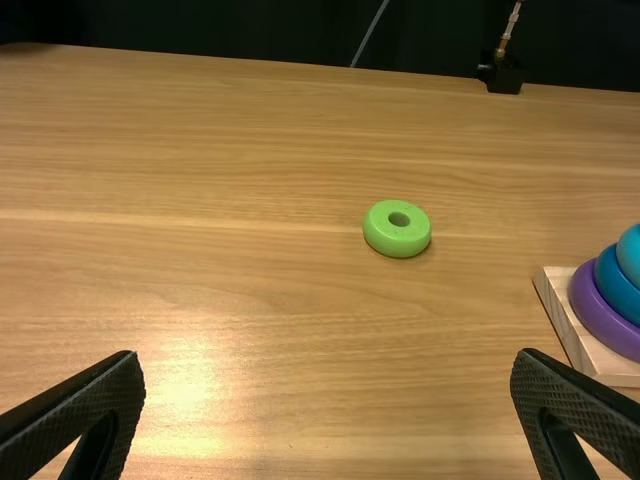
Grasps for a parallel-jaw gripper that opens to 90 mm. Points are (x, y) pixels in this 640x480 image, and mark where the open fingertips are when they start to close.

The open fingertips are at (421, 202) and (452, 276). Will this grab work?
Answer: No

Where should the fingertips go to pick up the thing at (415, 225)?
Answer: [[350, 221], [441, 247]]

